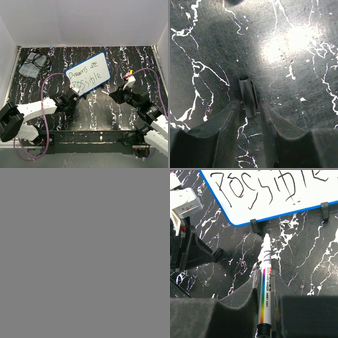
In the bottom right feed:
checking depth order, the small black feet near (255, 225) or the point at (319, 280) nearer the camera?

The point at (319, 280)

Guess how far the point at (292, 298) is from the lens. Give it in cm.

3.3 cm

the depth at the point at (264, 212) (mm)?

321 mm

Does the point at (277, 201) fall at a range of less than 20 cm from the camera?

No

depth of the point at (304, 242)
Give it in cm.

30.0 cm

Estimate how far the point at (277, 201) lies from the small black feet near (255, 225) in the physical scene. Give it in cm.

7.0 cm

